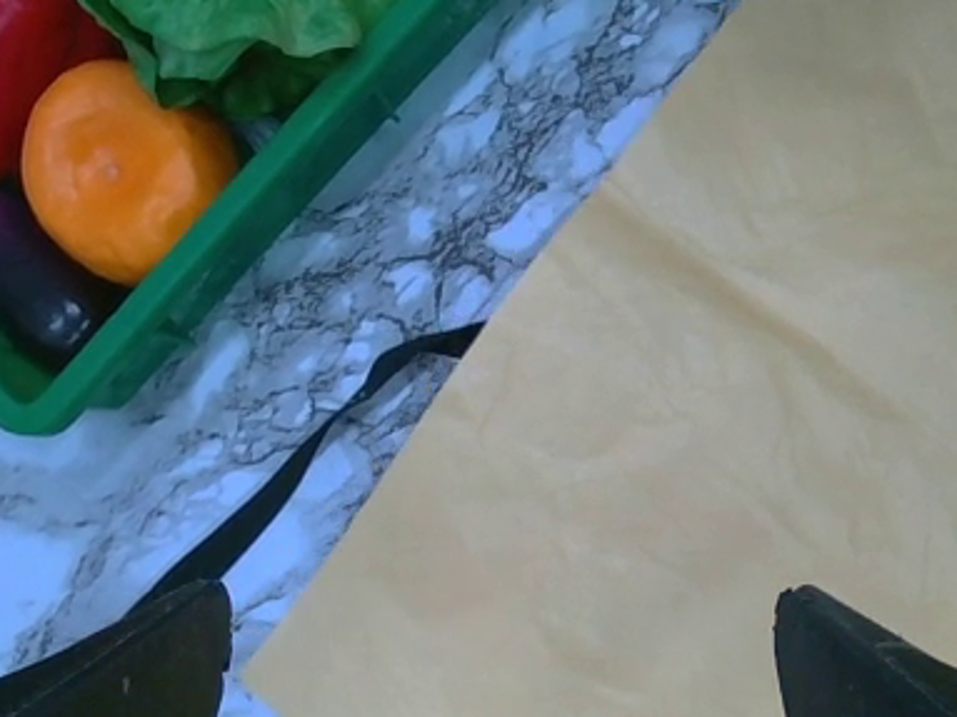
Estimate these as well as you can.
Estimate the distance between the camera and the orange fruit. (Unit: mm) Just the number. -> 359
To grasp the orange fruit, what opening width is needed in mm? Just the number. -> 74
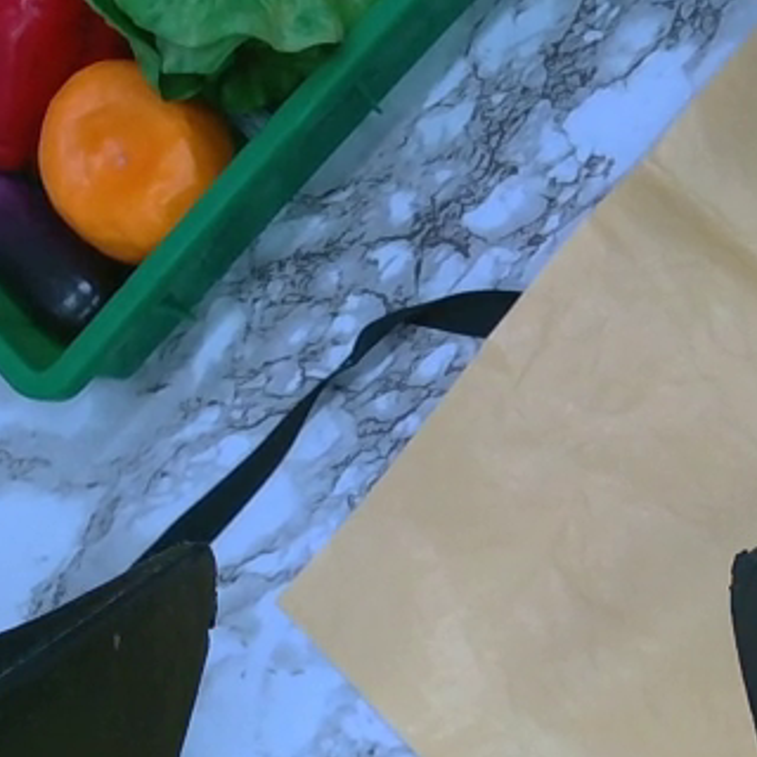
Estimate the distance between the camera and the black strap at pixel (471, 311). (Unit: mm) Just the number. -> 407
